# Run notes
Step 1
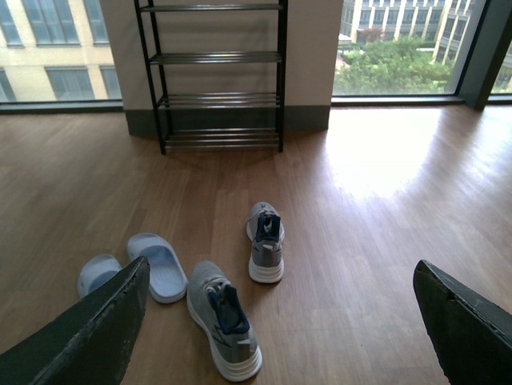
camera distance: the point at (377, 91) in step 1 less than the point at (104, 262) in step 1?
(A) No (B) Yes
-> (A) No
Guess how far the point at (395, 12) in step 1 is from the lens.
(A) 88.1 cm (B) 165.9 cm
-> (B) 165.9 cm
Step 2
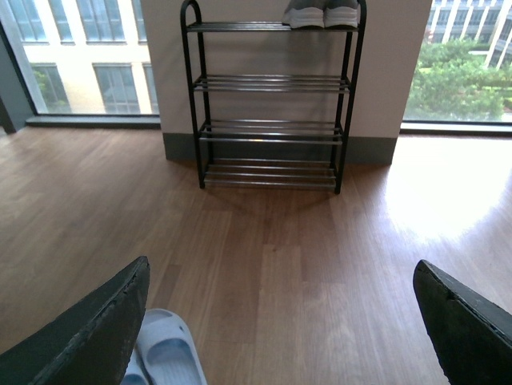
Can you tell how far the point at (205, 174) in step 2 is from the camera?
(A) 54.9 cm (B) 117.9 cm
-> (B) 117.9 cm
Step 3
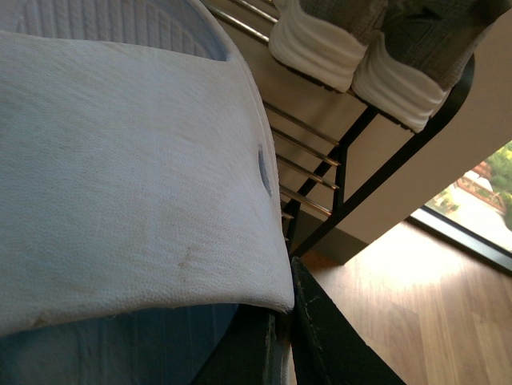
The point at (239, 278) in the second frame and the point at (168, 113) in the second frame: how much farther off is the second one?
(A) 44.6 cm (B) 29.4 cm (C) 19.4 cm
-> (A) 44.6 cm
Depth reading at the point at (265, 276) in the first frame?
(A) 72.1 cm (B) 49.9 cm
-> (A) 72.1 cm
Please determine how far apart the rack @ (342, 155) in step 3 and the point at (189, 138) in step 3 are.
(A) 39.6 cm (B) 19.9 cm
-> (A) 39.6 cm
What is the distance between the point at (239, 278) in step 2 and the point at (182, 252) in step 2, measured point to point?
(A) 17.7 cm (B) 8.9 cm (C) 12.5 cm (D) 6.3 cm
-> (A) 17.7 cm
